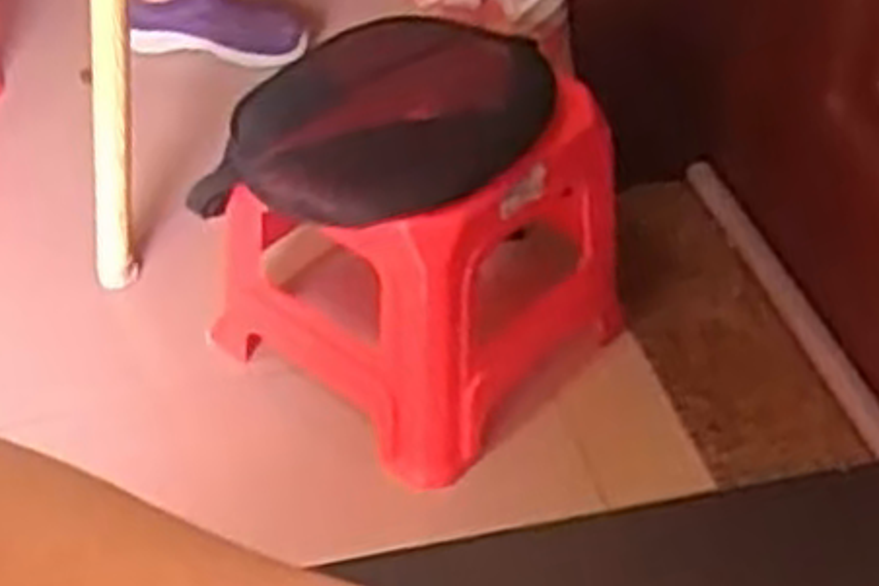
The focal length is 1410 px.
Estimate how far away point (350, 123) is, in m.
1.22
